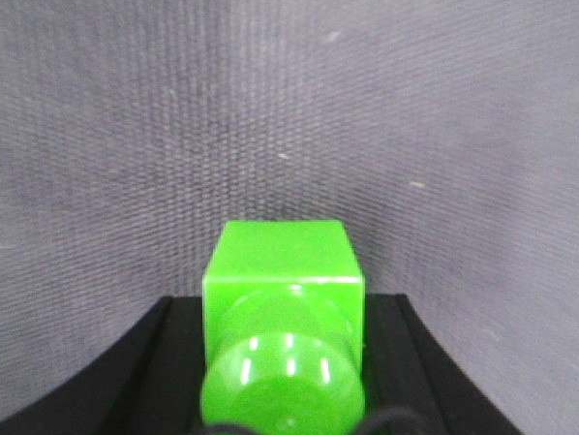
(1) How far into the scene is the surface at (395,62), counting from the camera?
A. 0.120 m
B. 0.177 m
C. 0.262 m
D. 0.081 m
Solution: A.
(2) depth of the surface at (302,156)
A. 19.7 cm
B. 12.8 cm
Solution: B.
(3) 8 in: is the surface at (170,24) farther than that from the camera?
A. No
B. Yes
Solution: A.
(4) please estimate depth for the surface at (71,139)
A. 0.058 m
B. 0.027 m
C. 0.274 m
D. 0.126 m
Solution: D.
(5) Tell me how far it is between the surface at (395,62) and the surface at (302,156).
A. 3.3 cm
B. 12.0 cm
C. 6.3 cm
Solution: A.
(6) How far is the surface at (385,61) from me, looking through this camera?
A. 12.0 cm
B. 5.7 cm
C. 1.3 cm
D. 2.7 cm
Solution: A.
